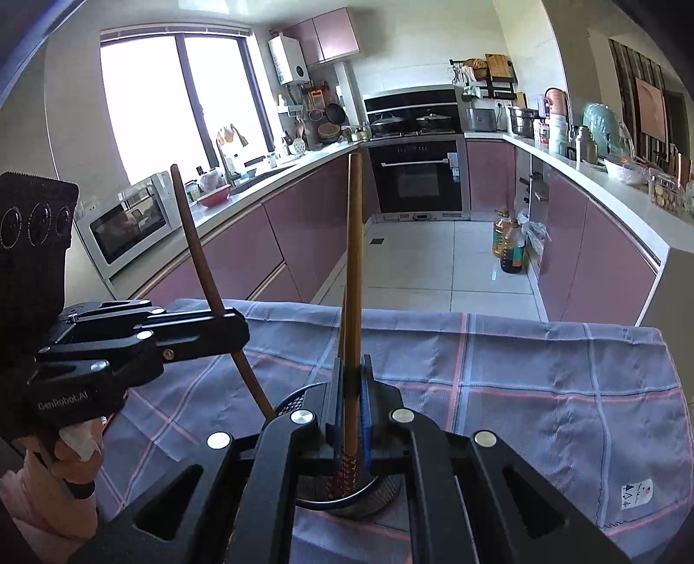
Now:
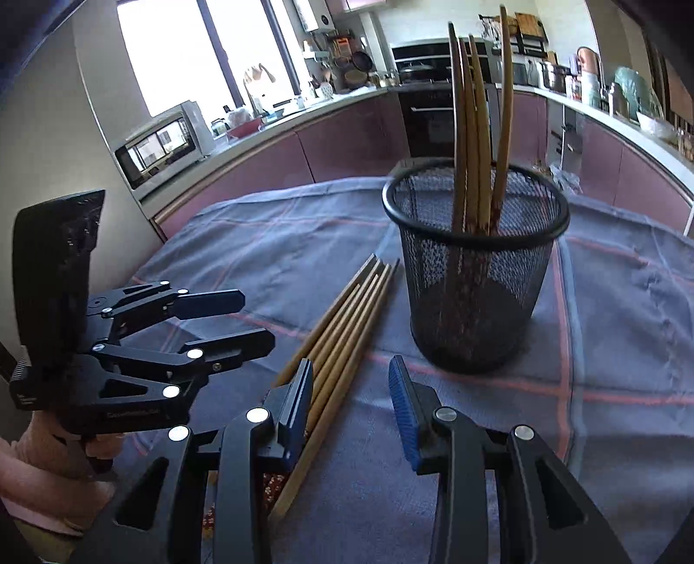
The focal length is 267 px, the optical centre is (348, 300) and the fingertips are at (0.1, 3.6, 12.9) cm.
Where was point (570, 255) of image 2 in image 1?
[468, 411]
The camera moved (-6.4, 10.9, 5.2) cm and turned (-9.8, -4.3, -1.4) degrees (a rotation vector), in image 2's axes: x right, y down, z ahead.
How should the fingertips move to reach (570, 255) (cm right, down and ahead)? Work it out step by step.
Same point in image 1: (468, 411)
Lens distortion: too large to triangulate
Estimated depth ≈ 17.4 cm
Right of the camera ≈ 19.8 cm
Down from the camera ≈ -4.0 cm
From the fingertips = (right, down, depth) - fingertips = (19.8, -4.0, 17.4) - (0.1, 3.6, 12.9) = (19.7, -7.6, 4.5) cm
If I closed now, would that point be between the fingertips? no
